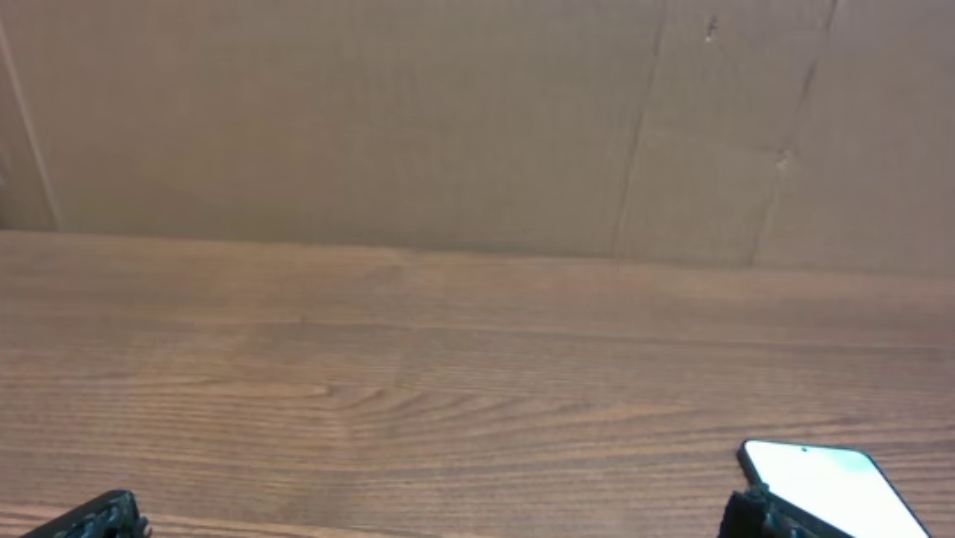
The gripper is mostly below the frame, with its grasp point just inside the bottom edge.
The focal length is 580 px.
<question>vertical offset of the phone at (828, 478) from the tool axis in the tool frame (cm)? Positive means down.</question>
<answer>+15.4</answer>
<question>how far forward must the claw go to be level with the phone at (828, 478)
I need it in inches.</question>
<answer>7.2</answer>
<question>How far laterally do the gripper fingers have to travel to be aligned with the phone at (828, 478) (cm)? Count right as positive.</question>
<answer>+23.4</answer>
